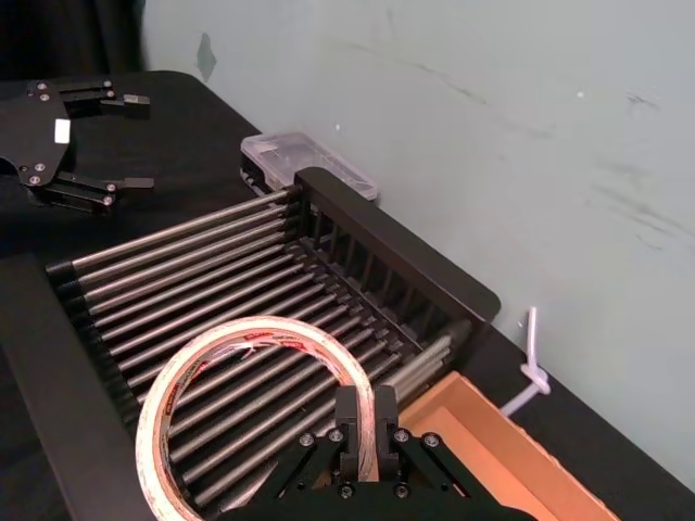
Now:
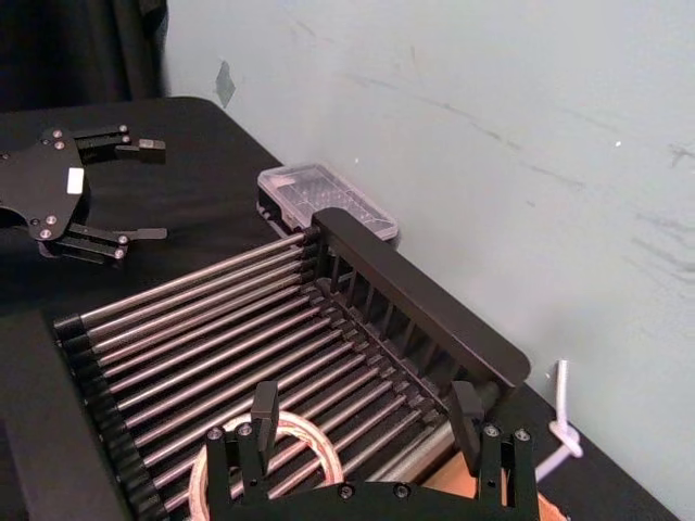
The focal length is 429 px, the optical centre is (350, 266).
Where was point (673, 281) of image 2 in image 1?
[629, 222]
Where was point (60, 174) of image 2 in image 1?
[47, 124]
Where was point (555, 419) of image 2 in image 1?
[526, 362]
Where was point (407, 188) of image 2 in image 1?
[387, 150]
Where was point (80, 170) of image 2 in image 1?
[67, 122]
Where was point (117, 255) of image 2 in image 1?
[106, 202]
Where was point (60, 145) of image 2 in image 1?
[45, 98]
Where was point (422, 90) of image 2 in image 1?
[400, 53]
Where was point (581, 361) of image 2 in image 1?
[549, 309]
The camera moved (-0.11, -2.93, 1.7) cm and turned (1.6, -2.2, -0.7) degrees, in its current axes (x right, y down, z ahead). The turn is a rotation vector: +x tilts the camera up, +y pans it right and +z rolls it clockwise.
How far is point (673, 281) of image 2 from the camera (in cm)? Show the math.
Match in image 1: (629, 222)
Lens distortion: small
With the camera's turn undone = (629, 222) rotated by (-1.6, 2.2, 0.7) degrees = (653, 237)
Disparity in y = 237 - 281 = -44 px
Pixels from centre = 237 - 266 = -29 px
Depth = (focal length × move down - pixels from centre × move ahead) / disparity = (429 × (-2.93) - (-29) × 1.7) / (-44) = (-1256.97 - (-49.3)) / (-44) = -1207.67 / (-44) = 27.4 cm
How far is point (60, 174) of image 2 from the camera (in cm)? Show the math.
Match in image 1: (47, 124)
Lens distortion: small
With the camera's turn undone = (47, 124) rotated by (-1.6, 2.2, 0.7) degrees = (75, 137)
Disparity in y = 137 - 174 = -37 px
Pixels from centre = 137 - 266 = -129 px
Depth = (focal length × move down - pixels from centre × move ahead) / disparity = (429 × (-2.93) - (-129) × 1.7) / (-37) = (-1256.97 - (-219.3)) / (-37) = -1037.67 / (-37) = 28.0 cm
